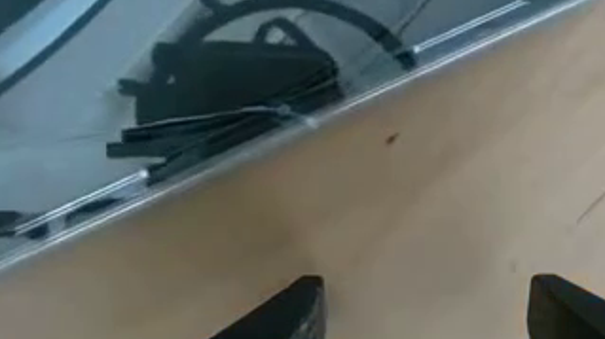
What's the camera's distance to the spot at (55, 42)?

The camera sees the spot at (55, 42) at a depth of 10.0 centimetres.

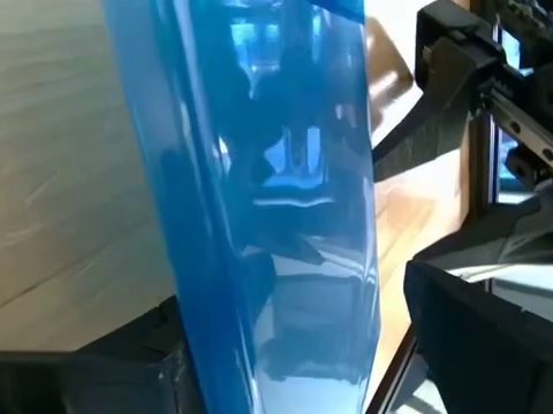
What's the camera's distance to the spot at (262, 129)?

The camera sees the spot at (262, 129) at a depth of 9.3 centimetres.

